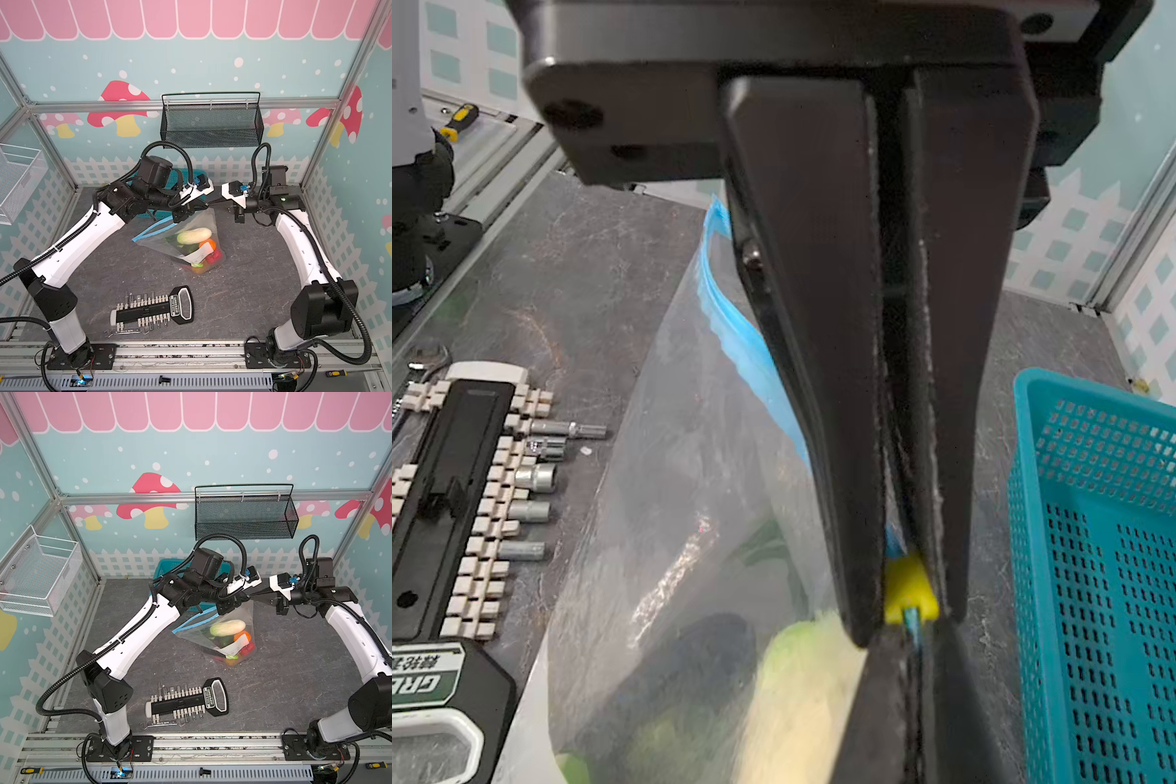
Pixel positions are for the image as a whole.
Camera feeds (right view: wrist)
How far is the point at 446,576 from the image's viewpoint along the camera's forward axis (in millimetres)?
453

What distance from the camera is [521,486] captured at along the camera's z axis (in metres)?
0.499

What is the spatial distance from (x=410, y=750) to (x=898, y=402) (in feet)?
1.304

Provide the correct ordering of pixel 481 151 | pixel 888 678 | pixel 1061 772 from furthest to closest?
1. pixel 481 151
2. pixel 1061 772
3. pixel 888 678

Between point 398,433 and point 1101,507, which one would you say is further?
point 1101,507

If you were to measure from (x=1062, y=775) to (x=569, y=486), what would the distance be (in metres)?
0.364

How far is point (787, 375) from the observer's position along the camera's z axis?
107mm

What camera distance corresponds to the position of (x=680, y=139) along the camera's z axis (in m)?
0.107

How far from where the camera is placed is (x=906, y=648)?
8.9cm

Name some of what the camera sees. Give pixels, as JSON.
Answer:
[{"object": "zipper", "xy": [722, 319]}]

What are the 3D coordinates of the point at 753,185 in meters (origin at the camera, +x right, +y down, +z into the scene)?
(-0.004, -0.027, 0.090)

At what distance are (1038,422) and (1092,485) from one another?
91mm

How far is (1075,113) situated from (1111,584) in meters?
0.516

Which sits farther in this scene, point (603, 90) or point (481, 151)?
point (481, 151)

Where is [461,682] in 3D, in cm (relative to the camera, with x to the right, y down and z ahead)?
(-16.5, 14.2, 41.4)

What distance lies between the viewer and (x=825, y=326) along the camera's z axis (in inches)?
3.69

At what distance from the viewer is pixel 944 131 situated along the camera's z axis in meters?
0.089

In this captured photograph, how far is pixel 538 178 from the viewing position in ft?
2.460
